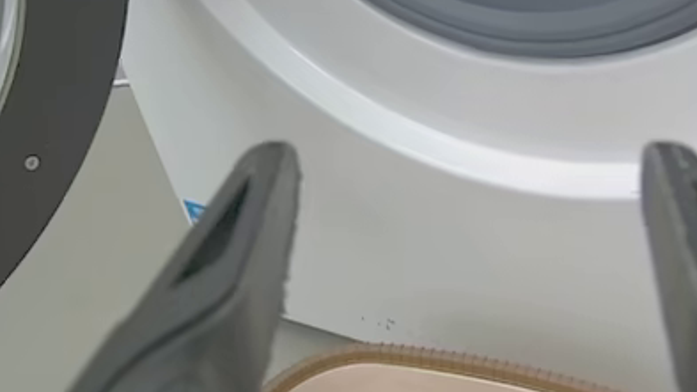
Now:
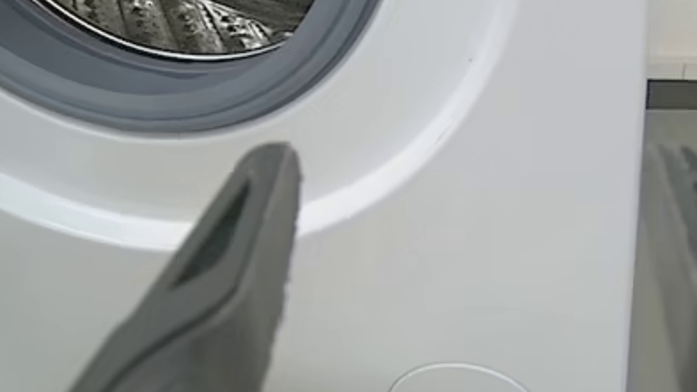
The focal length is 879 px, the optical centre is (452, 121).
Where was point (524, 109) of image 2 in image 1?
out of view
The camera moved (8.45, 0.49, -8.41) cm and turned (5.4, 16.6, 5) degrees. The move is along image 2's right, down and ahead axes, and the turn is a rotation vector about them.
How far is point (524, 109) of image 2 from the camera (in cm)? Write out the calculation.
In image 1: out of view, so can't triangulate
Depth by eye ~ 48.7 cm
